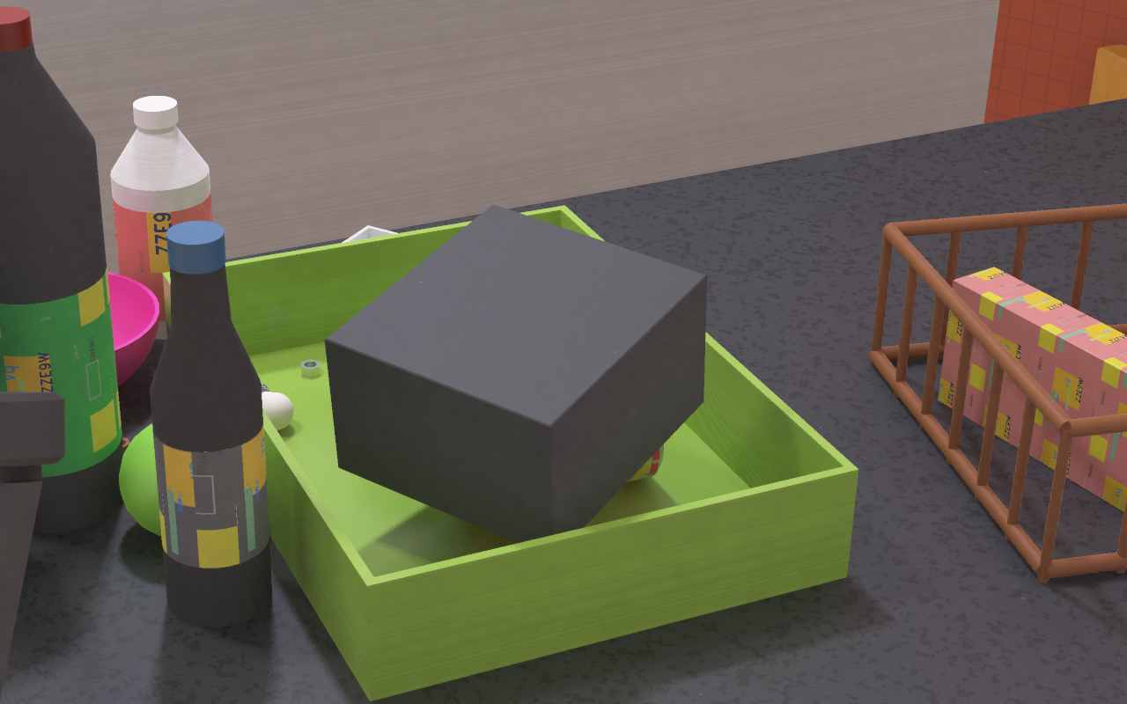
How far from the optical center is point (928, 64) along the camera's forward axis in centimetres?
212.9

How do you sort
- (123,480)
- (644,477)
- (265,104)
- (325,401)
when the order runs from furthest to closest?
(265,104) > (325,401) > (644,477) > (123,480)

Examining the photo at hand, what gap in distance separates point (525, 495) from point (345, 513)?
0.17 metres

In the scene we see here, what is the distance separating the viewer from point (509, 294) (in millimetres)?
1181

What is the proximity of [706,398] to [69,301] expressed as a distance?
41.1 cm

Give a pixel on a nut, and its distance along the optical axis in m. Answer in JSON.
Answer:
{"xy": [310, 368], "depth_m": 1.395}

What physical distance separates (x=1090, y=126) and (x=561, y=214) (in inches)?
24.40

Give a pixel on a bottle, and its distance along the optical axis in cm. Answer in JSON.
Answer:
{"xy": [209, 444], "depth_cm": 109.0}

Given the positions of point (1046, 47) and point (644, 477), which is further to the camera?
point (1046, 47)

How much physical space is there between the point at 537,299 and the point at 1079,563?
0.36m

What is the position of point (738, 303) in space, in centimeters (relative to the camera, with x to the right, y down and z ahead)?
(13.1, -3.7, 152.1)

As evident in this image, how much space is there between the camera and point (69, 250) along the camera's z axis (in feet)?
3.78

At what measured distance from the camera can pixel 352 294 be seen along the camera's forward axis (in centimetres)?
143.7

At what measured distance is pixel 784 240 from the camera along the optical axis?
162.1cm

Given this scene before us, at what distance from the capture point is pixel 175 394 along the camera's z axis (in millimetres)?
1082

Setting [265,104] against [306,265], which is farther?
[265,104]

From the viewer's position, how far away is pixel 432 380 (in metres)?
1.12

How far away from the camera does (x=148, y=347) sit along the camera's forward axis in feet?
4.44

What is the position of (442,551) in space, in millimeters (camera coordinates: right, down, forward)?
(-72, 119, 1214)
